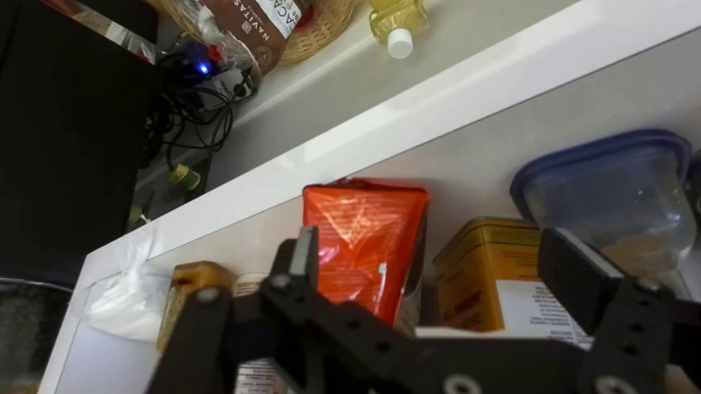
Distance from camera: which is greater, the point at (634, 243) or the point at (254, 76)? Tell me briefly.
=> The point at (254, 76) is further away.
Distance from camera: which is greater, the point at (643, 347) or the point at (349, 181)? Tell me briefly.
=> The point at (349, 181) is further away.
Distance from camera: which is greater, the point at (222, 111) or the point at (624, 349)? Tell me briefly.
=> The point at (222, 111) is further away.
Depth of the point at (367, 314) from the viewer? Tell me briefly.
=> Depth: 9.4 cm.
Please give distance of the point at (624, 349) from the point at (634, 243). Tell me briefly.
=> Best guess: 10.9 cm.
